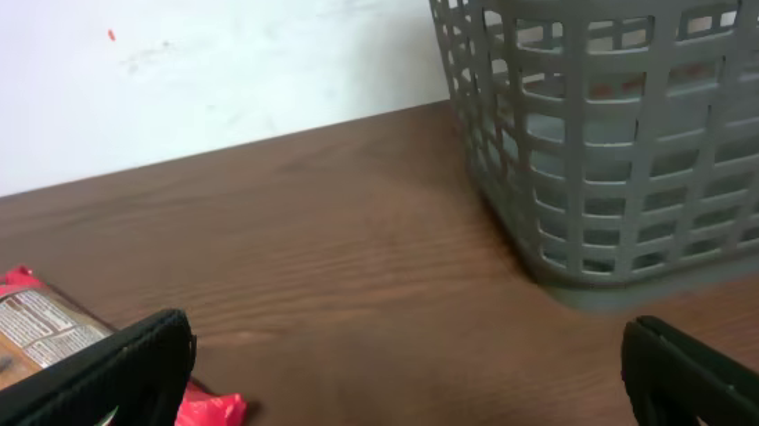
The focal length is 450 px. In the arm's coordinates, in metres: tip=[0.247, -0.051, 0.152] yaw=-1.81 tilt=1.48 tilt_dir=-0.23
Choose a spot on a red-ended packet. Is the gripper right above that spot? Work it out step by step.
Red-ended packet: at (27, 329)
Spot straight below the gripper: below the picture
Gap right in the picture ≈ -0.277 m
Gap up in the picture ≈ 0.140 m
Picture right, in the arm's axes = (cos(yaw), sin(yaw)) = (cos(-1.81), sin(-1.81)) = (-0.237, -0.972)
Picture up, in the arm's axes = (-sin(yaw), cos(yaw)) = (0.972, -0.237)
Move = gap right · picture right + gap up · picture up = -0.277 · (-0.237, -0.972) + 0.140 · (0.972, -0.237) = (0.202, 0.236) m
Target = tip + move = (0.247, -0.051) + (0.202, 0.236) = (0.449, 0.185) m
Length of the move = √(0.202² + 0.236²) = 0.311 m
Lined up (within 0.02 m)? 0.311 ≥ 0.02, so no
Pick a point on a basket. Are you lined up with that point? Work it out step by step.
Basket: at (664, 98)
Spot straight below the gripper: below the picture
Gap right in the picture ≈ 0.110 m
Gap up in the picture ≈ 0.116 m
Picture right, in the arm's axes = (cos(yaw), sin(yaw)) = (cos(-1.81), sin(-1.81)) = (-0.237, -0.972)
Picture up, in the arm's axes = (-sin(yaw), cos(yaw)) = (0.972, -0.237)
Move = gap right · picture right + gap up · picture up = 0.110 · (-0.237, -0.972) + 0.116 · (0.972, -0.237) = (0.087, -0.134) m
Target = tip + move = (0.247, -0.051) + (0.087, -0.134) = (0.334, -0.185) m
Length of the move = √(0.087² + (-0.134)²) = 0.160 m
Lined up (within 0.02 m)? 0.160 ≥ 0.02, so no
